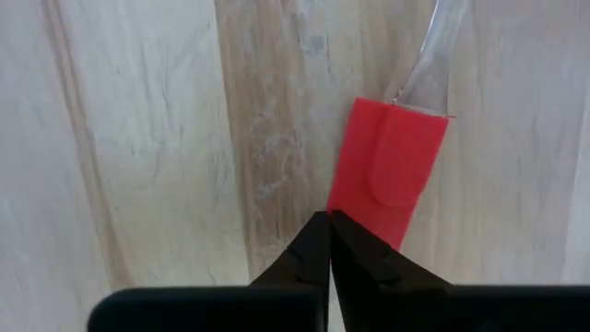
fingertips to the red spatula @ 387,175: 28 millimetres
